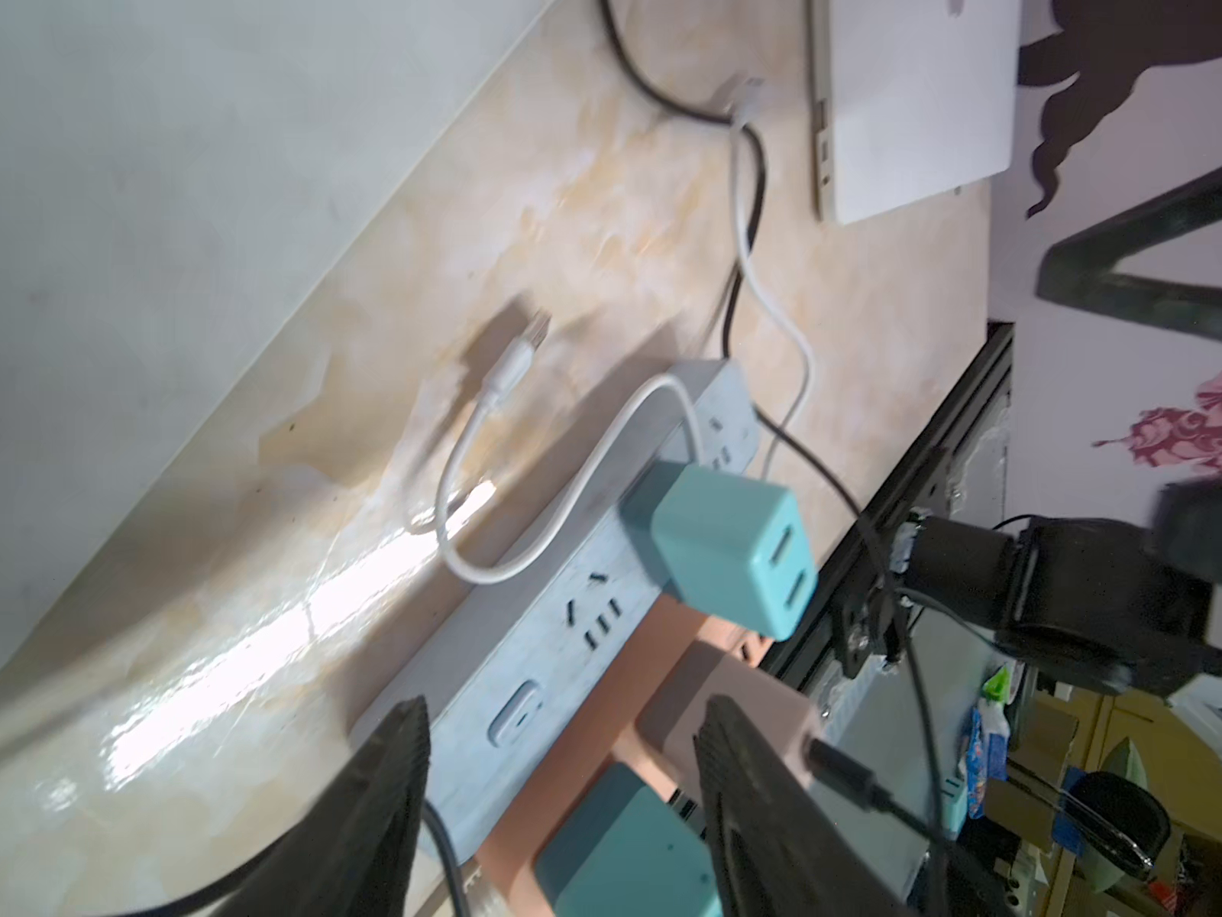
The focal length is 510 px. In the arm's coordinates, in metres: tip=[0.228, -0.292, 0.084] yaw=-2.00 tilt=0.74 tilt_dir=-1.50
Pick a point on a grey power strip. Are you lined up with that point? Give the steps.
Grey power strip: pixel (514, 660)
Where the gripper would land, going straight down: (405, 604)
Offset right in the image: about 0.020 m
Offset up in the image: about -0.013 m
Image right, in the arm's axes = (cos(yaw), sin(yaw)) = (cos(-2.00), sin(-2.00)) = (-0.416, -0.909)
Image up, in the arm's axes = (-sin(yaw), cos(yaw)) = (0.909, -0.416)
Move = offset right * image right + offset up * image up = 0.020 * (-0.416, -0.909) + (-0.013) * (0.909, -0.416) = (-0.020, -0.013) m
Goal = tip + move = (0.228, -0.292) + (-0.020, -0.013) = (0.208, -0.305) m
Length of the move = sqrt((-0.020)^2 + (-0.013)^2) = 0.024 m
Lined up (within 0.02 m)? 0.024 >= 0.02, so no
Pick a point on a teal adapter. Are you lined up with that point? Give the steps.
Teal adapter: pixel (717, 533)
Where the gripper would land, going straight down: (405, 604)
Offset right in the image: about 0.064 m
Offset up in the image: about 0.021 m
Image right, in the arm's axes = (cos(yaw), sin(yaw)) = (cos(-2.00), sin(-2.00)) = (-0.416, -0.909)
Image up, in the arm's axes = (-sin(yaw), cos(yaw)) = (0.909, -0.416)
Move = offset right * image right + offset up * image up = 0.064 * (-0.416, -0.909) + 0.021 * (0.909, -0.416) = (-0.008, -0.067) m
Goal = tip + move = (0.228, -0.292) + (-0.008, -0.067) = (0.220, -0.359) m
Length of the move = sqrt((-0.008)^2 + (-0.067)^2) = 0.067 m
Lined up (within 0.02 m)? 0.067 >= 0.02, so no
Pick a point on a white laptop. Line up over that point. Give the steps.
White laptop: pixel (911, 62)
Where the gripper would land, going straight down: (405, 604)
Offset right in the image: about 0.297 m
Offset up in the image: about 0.221 m
Image right, in the arm's axes = (cos(yaw), sin(yaw)) = (cos(-2.00), sin(-2.00)) = (-0.416, -0.909)
Image up, in the arm's axes = (-sin(yaw), cos(yaw)) = (0.909, -0.416)
Move = offset right * image right + offset up * image up = 0.297 * (-0.416, -0.909) + 0.221 * (0.909, -0.416) = (0.077, -0.362) m
Goal = tip + move = (0.228, -0.292) + (0.077, -0.362) = (0.305, -0.654) m
Length of the move = sqrt(0.077^2 + (-0.362)^2) = 0.370 m
Lined up before the move (within 0.02 m)? 0.370 >= 0.02, so no
